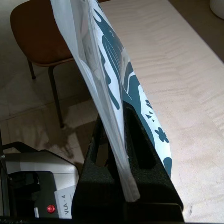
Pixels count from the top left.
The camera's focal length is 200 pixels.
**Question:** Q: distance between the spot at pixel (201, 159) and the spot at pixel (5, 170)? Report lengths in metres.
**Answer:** Estimated: 0.433 metres.

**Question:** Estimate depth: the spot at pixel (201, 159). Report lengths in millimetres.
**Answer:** 258 millimetres.

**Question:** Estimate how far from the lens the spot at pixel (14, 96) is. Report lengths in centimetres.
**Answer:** About 123.9 centimetres from the camera.

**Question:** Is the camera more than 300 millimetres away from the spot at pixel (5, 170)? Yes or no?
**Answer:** yes

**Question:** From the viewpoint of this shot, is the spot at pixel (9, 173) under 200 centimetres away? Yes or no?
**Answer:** yes

